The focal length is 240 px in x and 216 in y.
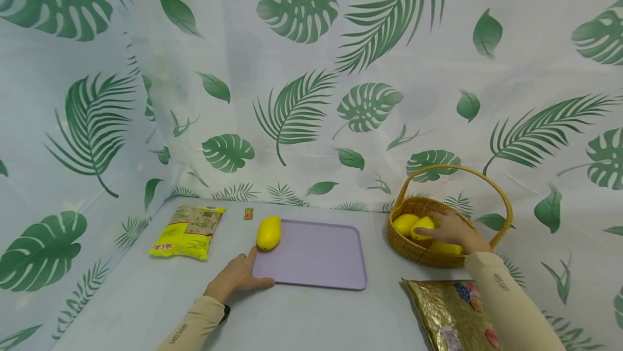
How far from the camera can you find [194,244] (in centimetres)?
61.2

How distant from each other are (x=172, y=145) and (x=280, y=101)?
1.146 feet

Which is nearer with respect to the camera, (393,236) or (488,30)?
(488,30)

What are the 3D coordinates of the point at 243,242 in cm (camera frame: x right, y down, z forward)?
(-16.9, 21.5, 68.5)

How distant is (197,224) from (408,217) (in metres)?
0.62

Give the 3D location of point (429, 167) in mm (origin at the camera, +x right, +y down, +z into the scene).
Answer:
(338, -24, 622)

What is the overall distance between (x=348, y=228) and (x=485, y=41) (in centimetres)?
58.8

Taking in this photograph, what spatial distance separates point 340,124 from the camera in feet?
1.92

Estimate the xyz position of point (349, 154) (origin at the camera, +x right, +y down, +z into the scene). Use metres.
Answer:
(0.132, -0.064, 0.651)

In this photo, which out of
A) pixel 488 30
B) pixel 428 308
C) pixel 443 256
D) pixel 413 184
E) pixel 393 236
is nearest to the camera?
pixel 488 30

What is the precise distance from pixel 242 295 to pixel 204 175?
0.39m

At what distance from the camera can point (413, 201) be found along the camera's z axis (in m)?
0.80

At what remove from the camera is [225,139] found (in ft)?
2.12

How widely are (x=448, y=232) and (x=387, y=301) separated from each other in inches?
9.14

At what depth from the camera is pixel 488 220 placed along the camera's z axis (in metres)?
0.69

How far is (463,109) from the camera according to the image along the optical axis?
53.7cm

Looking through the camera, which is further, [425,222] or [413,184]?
[413,184]

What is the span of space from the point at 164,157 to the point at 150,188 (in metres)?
0.12

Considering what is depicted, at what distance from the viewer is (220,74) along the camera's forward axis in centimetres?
53.5

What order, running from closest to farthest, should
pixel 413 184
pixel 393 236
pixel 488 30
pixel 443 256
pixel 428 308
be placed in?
pixel 488 30
pixel 428 308
pixel 443 256
pixel 393 236
pixel 413 184

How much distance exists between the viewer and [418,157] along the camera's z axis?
0.66 meters

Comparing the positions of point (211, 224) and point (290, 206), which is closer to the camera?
point (211, 224)

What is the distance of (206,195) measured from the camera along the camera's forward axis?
2.607 ft
